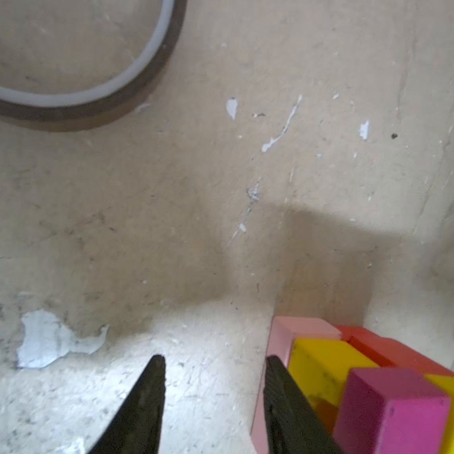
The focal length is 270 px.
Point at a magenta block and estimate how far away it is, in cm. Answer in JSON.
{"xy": [395, 406], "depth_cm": 7.7}
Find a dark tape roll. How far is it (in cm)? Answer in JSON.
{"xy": [85, 109], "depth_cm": 8.3}
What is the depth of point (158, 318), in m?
0.113
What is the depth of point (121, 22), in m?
0.096
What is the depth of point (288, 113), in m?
0.122
